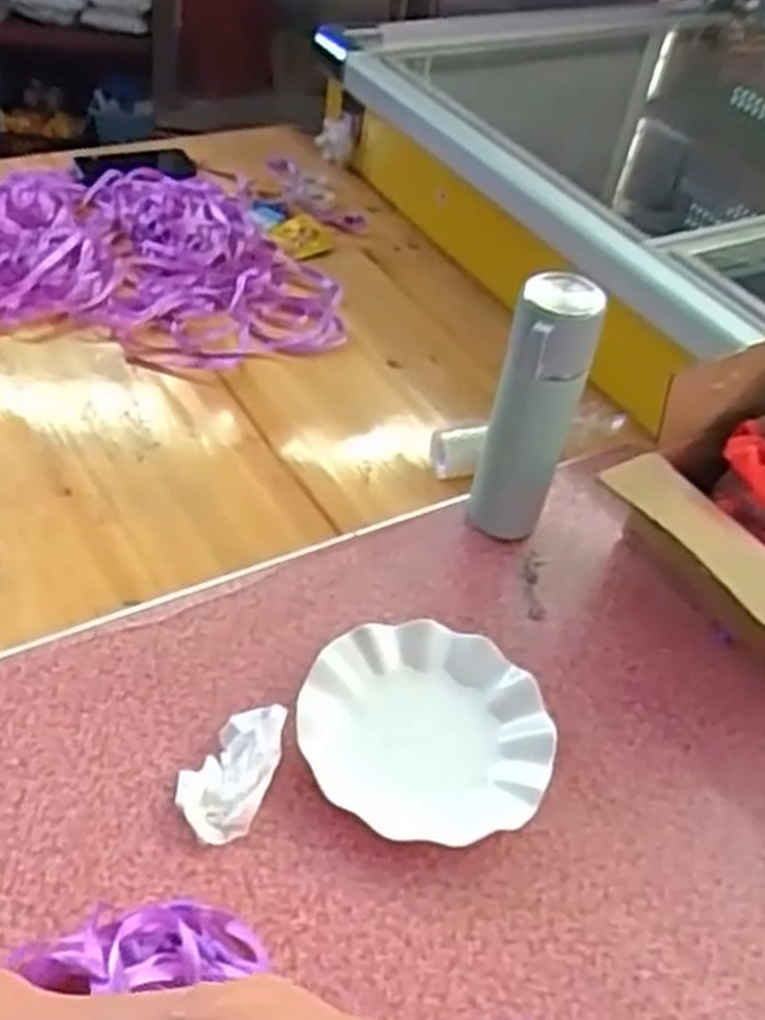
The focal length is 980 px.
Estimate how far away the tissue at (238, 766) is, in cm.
69.1
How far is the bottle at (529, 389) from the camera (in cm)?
82.8
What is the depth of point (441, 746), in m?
0.714
